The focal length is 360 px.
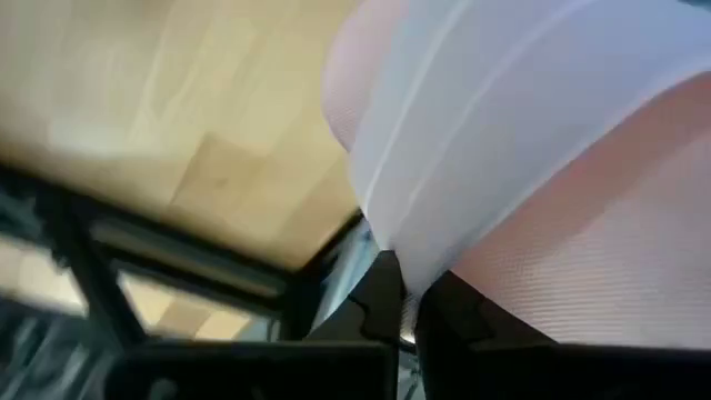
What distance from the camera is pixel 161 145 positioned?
0.882 ft

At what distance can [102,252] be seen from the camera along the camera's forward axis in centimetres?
27.4

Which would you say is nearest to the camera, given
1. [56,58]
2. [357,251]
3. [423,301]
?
[423,301]

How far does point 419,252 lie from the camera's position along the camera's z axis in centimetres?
9.3

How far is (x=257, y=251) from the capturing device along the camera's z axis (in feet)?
1.172

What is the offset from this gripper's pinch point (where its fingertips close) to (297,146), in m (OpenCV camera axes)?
(-0.057, -0.063, 0.166)

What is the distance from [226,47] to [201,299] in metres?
0.263

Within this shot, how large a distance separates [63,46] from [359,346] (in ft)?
0.913

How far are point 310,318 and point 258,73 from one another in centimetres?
24.2

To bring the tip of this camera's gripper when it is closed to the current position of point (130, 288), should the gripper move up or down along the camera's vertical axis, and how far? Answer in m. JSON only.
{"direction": "down", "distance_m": 0.073}

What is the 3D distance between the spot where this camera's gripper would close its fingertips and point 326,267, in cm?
25.5

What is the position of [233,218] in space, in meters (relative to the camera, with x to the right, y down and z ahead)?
(-0.113, 0.013, 0.325)

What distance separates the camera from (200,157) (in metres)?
0.278

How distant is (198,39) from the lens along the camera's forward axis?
220mm

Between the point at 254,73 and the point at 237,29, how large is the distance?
1.12 inches

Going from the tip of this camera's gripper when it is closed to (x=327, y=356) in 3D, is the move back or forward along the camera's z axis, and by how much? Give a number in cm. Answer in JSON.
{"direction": "back", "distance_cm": 7.5}

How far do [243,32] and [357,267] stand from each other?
0.639 ft

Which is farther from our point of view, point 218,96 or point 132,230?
point 132,230

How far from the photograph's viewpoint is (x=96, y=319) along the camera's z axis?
0.831 feet

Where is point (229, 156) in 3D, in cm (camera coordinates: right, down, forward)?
(-10.1, -3.7, 27.9)

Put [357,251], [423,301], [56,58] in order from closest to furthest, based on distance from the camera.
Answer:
[423,301]
[56,58]
[357,251]

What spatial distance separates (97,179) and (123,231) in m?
0.049

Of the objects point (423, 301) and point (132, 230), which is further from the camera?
point (132, 230)

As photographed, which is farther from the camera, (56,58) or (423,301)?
(56,58)

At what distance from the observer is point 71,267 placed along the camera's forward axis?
0.853 feet

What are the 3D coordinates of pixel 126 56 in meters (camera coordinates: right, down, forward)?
(-0.146, -0.093, 0.223)

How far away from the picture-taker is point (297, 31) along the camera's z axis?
0.724 ft
